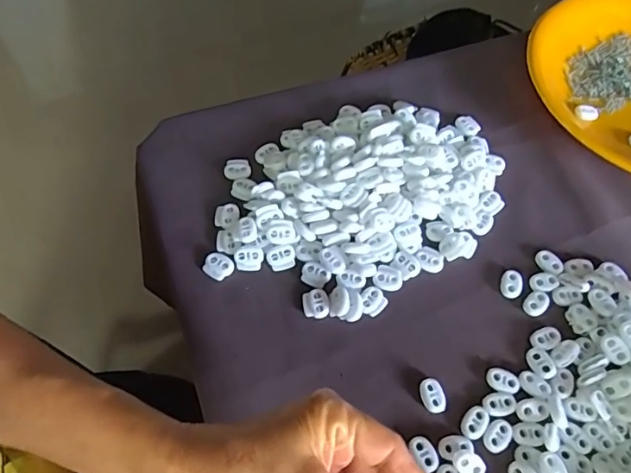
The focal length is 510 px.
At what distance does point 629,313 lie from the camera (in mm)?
371

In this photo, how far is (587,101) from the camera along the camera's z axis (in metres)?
0.485

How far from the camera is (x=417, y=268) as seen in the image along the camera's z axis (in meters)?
0.393

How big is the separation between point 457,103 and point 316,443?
0.358 metres

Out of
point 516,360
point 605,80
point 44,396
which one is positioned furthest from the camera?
point 605,80

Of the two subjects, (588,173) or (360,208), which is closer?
(360,208)

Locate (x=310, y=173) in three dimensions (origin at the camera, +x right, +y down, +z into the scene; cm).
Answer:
(-0.4, -5.1, 41.0)

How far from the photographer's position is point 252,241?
39.5 centimetres

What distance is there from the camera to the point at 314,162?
41.4cm

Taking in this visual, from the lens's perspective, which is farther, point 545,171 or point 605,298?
point 545,171

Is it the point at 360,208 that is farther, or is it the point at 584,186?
the point at 584,186

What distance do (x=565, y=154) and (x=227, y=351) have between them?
33.7 cm

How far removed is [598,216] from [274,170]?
0.274 meters

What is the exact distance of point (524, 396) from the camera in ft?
1.143

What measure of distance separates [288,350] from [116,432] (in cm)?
14.9

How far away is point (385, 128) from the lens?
43.1 cm

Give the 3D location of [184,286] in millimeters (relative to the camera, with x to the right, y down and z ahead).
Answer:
(-98, 38, 378)

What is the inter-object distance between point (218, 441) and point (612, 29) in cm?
55.6

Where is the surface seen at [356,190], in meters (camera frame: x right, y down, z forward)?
(0.033, -0.037, 0.407)

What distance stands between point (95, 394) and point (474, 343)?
254 millimetres

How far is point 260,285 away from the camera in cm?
38.7

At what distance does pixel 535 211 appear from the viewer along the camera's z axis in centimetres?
42.8

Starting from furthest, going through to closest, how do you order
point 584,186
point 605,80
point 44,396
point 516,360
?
point 605,80 → point 584,186 → point 516,360 → point 44,396
